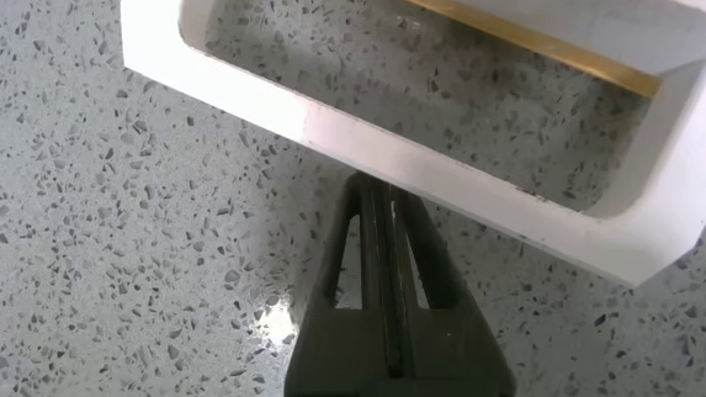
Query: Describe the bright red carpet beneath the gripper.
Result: There is no red carpet; the surface beneath the gripper is grey with darker speckles.
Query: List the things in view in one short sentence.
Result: A white frame-like object with a tan strip, a dark gripper and a speckled grey surface are in view.
Query: Find the distance between the point at column 52, row 278 and the camera.
Result: Roughly 0.147 m from the viewpoint.
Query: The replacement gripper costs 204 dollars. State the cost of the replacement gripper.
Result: 204 dollars
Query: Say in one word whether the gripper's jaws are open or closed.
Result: Closed
